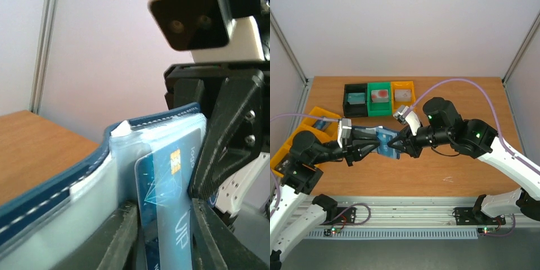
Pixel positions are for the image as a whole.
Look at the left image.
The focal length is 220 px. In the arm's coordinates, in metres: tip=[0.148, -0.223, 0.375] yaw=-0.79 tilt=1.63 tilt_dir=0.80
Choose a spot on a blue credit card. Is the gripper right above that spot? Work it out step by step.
Blue credit card: pixel (167, 191)
Spot straight below the gripper: (164, 211)
Gap right in the picture ≈ -0.001 m
Gap up in the picture ≈ 0.001 m
Picture right, in the arm's axes = (cos(yaw), sin(yaw)) = (cos(-0.79), sin(-0.79)) = (0.704, -0.710)
Picture up, in the arm's axes = (-sin(yaw), cos(yaw)) = (0.710, 0.704)
Move = gap right * picture right + gap up * picture up = -0.001 * (0.704, -0.710) + 0.001 * (0.710, 0.704) = (0.000, 0.001) m
Target = tip + move = (0.148, -0.223) + (0.000, 0.001) = (0.148, -0.222) m
Length of the move = sqrt(0.000^2 + 0.001^2) = 0.001 m
Lined up (within 0.02 m)? 0.001 < 0.02, so yes
